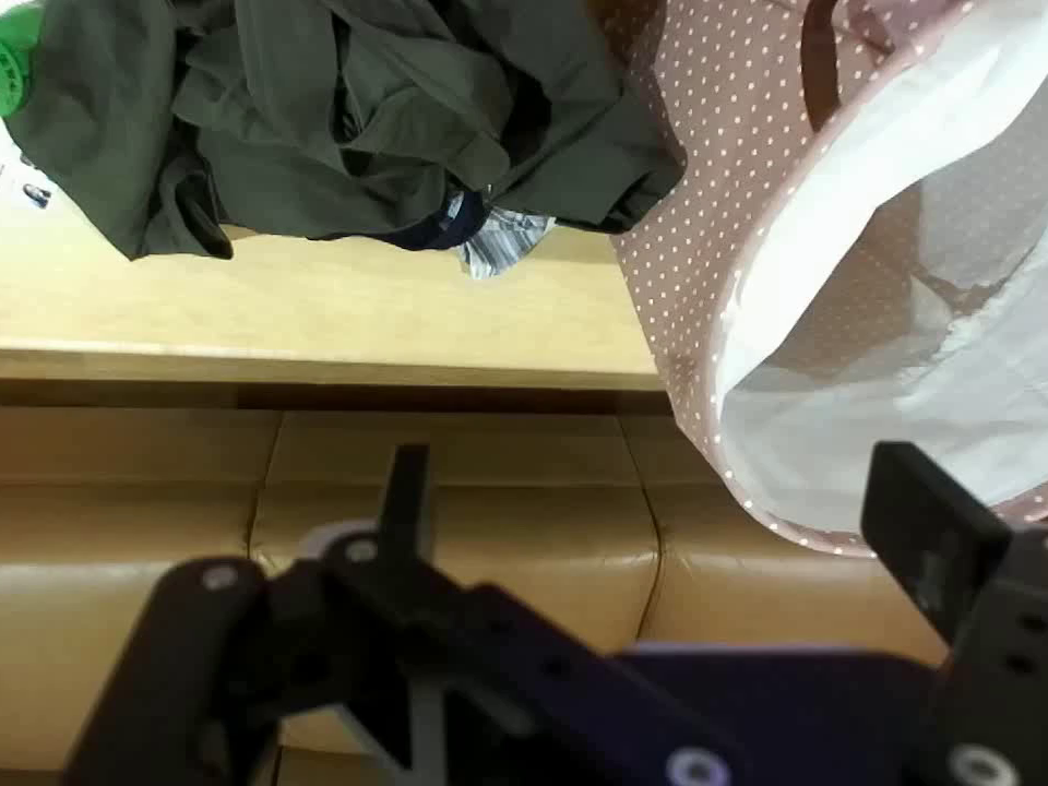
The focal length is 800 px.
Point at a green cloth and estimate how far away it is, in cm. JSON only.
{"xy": [298, 118], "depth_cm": 59.7}
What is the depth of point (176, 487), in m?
1.156
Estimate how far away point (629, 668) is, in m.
0.085
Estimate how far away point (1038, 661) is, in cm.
8.6
